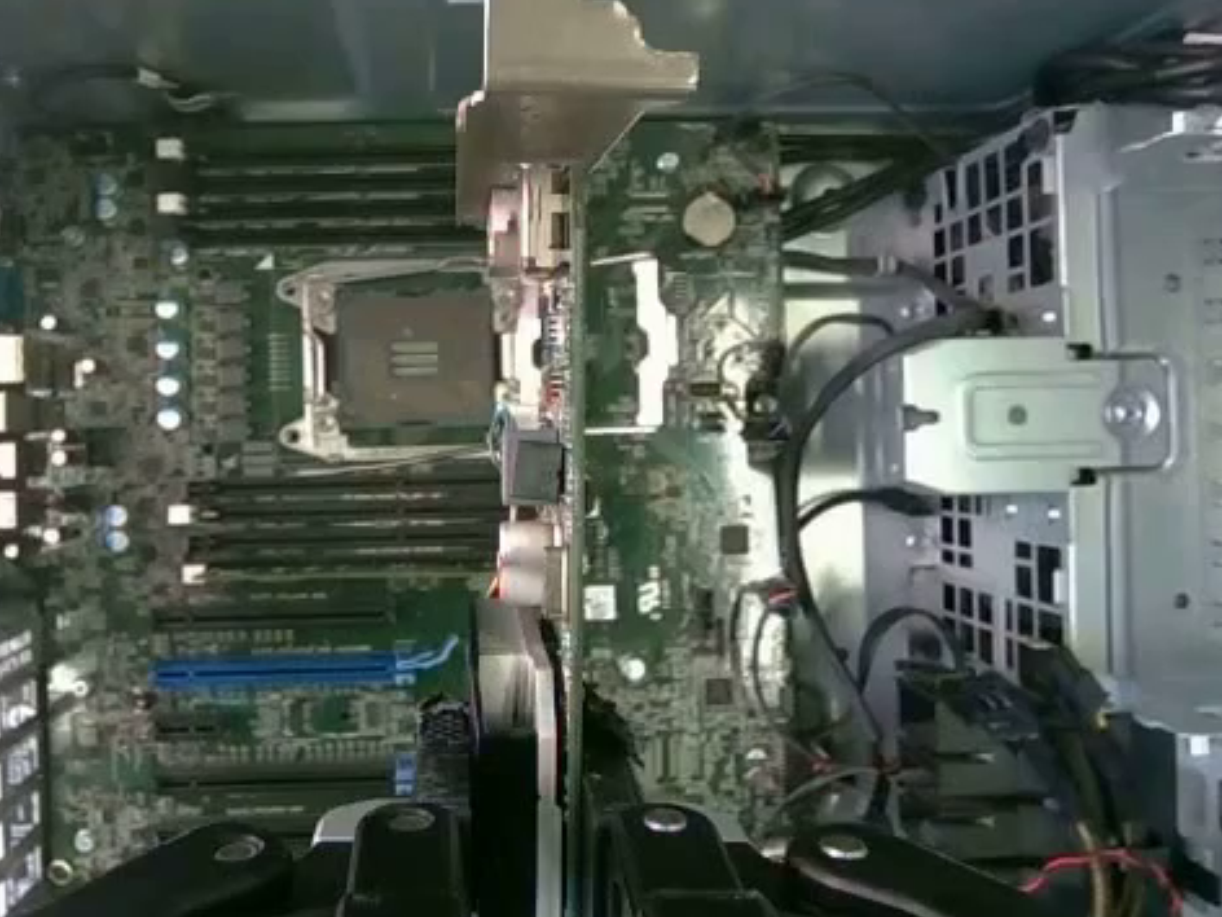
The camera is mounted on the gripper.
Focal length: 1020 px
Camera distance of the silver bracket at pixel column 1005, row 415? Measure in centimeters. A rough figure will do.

31 centimeters.

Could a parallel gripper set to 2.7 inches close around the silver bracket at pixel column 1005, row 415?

Yes.

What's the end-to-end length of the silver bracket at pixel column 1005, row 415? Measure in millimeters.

85 millimeters.

